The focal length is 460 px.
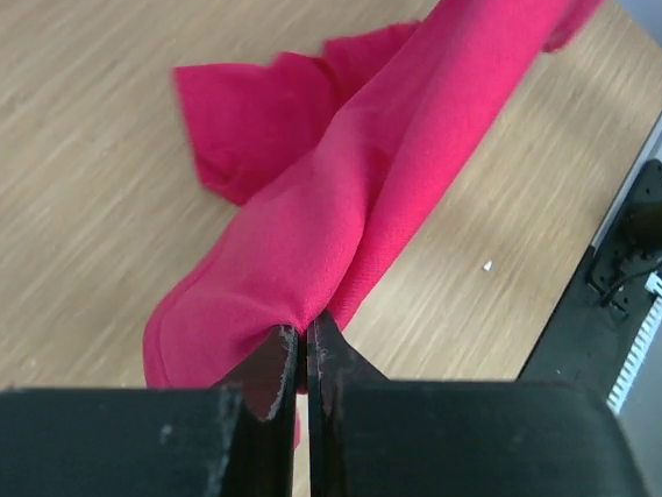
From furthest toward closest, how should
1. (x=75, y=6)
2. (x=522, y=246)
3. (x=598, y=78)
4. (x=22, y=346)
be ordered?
(x=598, y=78) → (x=522, y=246) → (x=75, y=6) → (x=22, y=346)

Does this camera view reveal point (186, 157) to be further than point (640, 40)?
No

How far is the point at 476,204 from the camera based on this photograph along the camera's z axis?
50.5cm

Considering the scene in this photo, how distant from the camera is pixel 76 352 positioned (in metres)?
0.362

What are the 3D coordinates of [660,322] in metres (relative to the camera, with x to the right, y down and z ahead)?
(0.396, 0.090, 0.555)

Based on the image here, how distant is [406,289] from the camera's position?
46.3 centimetres

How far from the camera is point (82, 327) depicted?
0.367 metres

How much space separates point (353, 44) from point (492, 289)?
29.5cm

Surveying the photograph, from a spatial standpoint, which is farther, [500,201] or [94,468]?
[500,201]

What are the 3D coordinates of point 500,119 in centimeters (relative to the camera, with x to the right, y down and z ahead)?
(19.6, -14.9, 53.4)

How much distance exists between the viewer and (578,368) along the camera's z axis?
0.508m

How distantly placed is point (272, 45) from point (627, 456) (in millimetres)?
486

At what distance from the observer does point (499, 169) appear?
522 mm

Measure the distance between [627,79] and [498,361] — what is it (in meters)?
0.422

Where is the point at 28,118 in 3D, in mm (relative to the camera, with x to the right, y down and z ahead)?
(-258, -111, 379)

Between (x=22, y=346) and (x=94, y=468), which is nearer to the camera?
(x=94, y=468)

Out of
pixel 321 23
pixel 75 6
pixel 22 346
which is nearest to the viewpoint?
pixel 22 346

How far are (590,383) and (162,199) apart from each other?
490 mm

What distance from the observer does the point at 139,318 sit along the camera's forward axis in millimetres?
381

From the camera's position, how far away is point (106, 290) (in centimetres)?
37.7

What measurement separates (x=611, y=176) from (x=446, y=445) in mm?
648

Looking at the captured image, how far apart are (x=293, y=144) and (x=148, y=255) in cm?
16.5

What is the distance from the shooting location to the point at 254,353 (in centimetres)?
9.9
